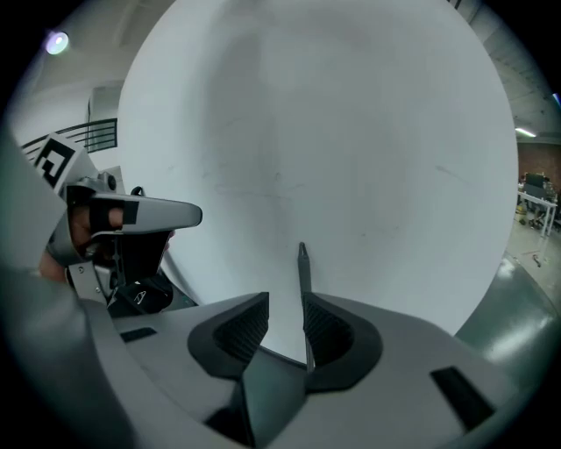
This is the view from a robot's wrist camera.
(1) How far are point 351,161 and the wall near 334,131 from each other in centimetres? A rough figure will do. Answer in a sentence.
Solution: The distance separating point 351,161 and the wall near 334,131 is roughly 4 centimeters.
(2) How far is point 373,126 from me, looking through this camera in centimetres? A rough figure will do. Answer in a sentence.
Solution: The z-distance from the camera to point 373,126 is 11 centimeters.
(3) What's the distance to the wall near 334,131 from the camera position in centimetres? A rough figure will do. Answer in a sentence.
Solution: The wall near 334,131 sits 13 centimeters from the camera.
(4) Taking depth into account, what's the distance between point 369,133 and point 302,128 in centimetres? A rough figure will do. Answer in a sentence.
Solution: Point 369,133 and point 302,128 are 8 centimeters apart.
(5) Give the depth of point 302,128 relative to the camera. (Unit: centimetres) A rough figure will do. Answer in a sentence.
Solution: The distance from the camera to point 302,128 is 15 centimeters.
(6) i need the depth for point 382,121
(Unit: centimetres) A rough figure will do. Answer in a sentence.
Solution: Seen from the camera, point 382,121 lies at a depth of 10 centimeters.
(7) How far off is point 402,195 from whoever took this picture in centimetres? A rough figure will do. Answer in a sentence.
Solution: Point 402,195 appears at a camera distance of 13 centimeters.
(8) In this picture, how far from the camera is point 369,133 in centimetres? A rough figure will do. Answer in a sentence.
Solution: Along the camera's viewing axis, point 369,133 is 12 centimeters out.
